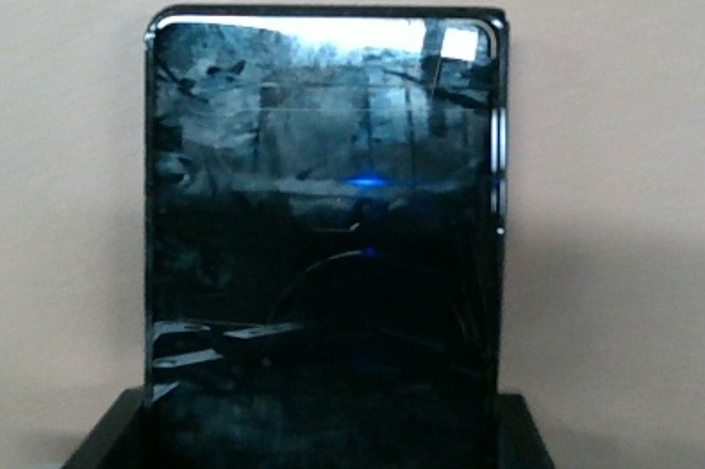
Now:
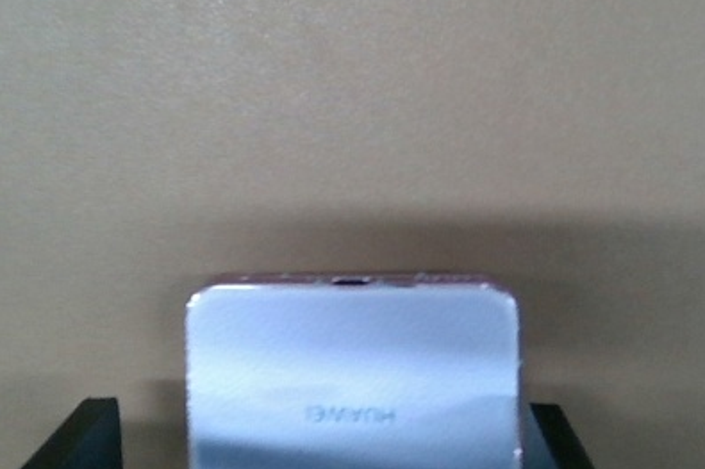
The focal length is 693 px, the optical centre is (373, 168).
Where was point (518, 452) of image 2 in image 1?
moved
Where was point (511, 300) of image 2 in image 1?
moved
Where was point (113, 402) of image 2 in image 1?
on the gripper
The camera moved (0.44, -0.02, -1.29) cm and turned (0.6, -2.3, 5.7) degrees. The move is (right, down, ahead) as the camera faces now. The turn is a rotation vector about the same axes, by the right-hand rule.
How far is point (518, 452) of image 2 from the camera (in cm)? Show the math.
In image 1: it moved, so can't triangulate
Depth ≈ 14.7 cm
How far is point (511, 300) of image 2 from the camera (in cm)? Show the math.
In image 1: it moved, so can't triangulate
Depth ≈ 14.5 cm
